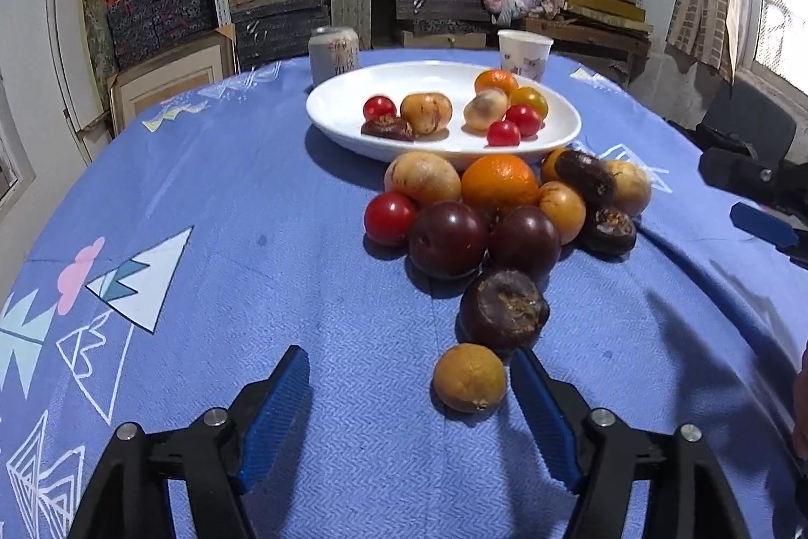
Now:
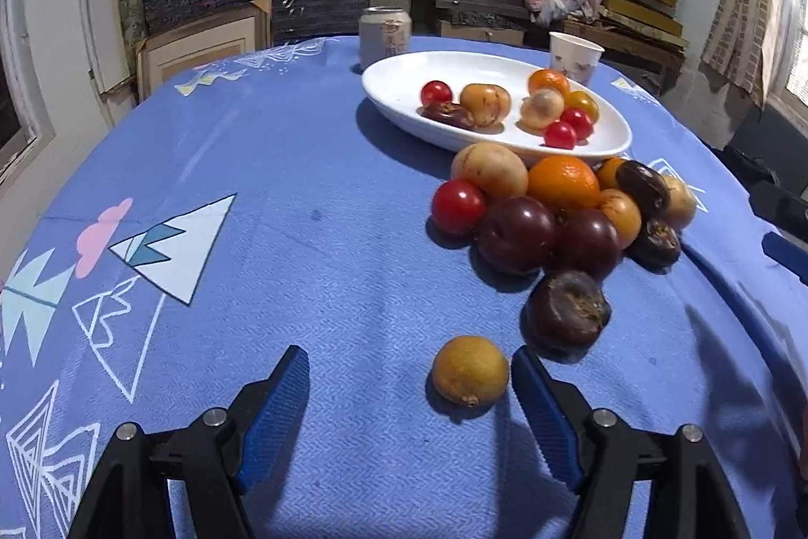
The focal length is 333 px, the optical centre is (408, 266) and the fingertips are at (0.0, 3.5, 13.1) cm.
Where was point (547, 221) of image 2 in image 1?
[474, 223]
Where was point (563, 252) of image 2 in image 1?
[495, 252]
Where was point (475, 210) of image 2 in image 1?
[405, 219]
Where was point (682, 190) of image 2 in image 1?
[634, 173]
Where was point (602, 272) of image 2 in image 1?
[542, 268]
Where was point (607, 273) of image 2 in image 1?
[547, 268]
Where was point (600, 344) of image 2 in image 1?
[545, 342]
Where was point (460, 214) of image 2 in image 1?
[390, 226]
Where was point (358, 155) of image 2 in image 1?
[304, 178]
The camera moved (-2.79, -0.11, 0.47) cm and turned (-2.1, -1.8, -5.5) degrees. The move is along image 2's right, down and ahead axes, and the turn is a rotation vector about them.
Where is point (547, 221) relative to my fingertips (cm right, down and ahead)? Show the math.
Match in image 1: (474, 223)
Lens distortion: too large to triangulate
Estimated depth ≈ 14.6 cm
Right of the camera ≈ 6.6 cm
Down from the camera ≈ -2.1 cm
Offset = (right, down, depth) − fingertips = (6.6, -2.1, 14.6) − (0.0, 3.5, 13.1) = (6.6, -5.6, 1.5) cm
Would closing now pinch that exact spot? no
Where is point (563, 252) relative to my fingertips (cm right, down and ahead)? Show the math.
Match in image 1: (495, 252)
Lens distortion: too large to triangulate
Estimated depth ≈ 15.2 cm
Right of the camera ≈ 7.7 cm
Down from the camera ≈ -0.7 cm
Offset = (right, down, depth) − fingertips = (7.7, -0.7, 15.2) − (0.0, 3.5, 13.1) = (7.7, -4.2, 2.1) cm
Would closing now pinch that exact spot? no
